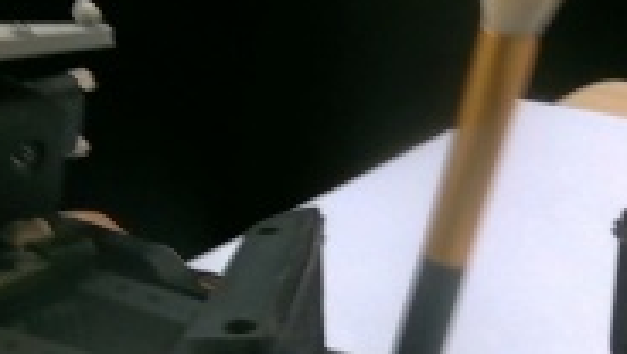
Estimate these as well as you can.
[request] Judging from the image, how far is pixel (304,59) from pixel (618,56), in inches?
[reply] Close to 21.8 inches.
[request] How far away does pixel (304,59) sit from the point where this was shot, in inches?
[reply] Pixel (304,59) sits about 48.0 inches away.
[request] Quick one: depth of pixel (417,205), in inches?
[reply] The depth is 19.1 inches.
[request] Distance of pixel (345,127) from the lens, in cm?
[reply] I'd say 125.9 centimeters.
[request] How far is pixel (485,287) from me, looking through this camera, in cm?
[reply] About 37.2 centimeters.
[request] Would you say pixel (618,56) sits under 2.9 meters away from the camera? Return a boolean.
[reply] True
